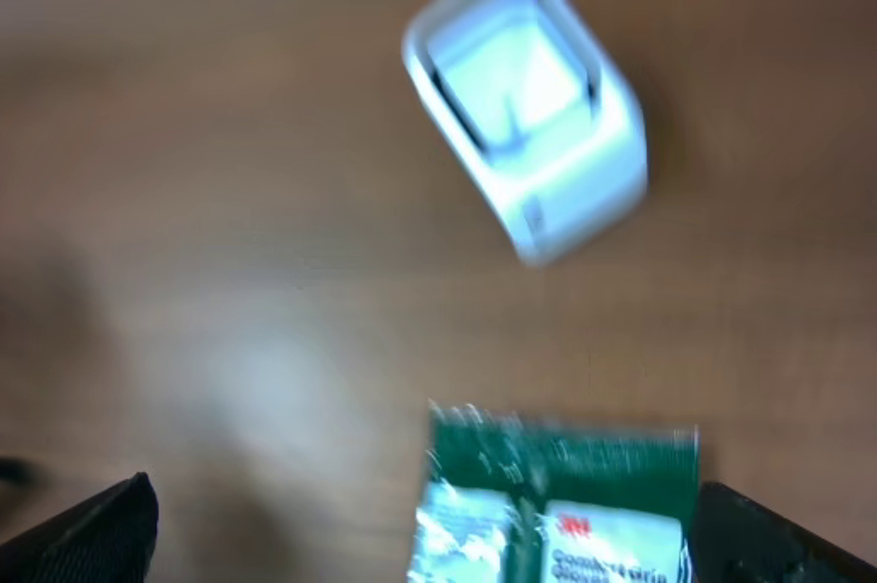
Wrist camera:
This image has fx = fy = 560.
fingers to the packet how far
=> 203 millimetres.
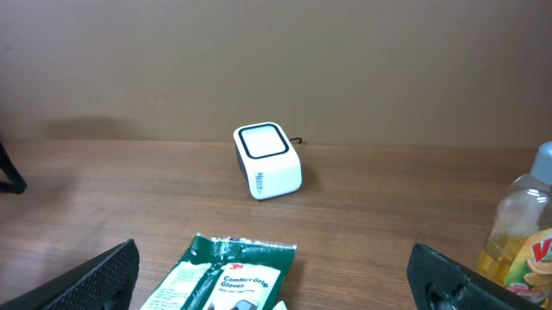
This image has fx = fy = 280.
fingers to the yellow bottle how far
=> 252 millimetres.
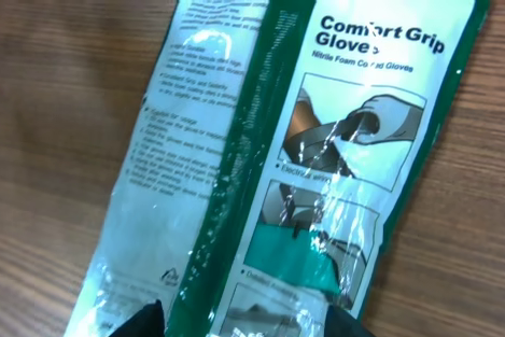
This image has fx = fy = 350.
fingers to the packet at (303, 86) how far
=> 99 millimetres.
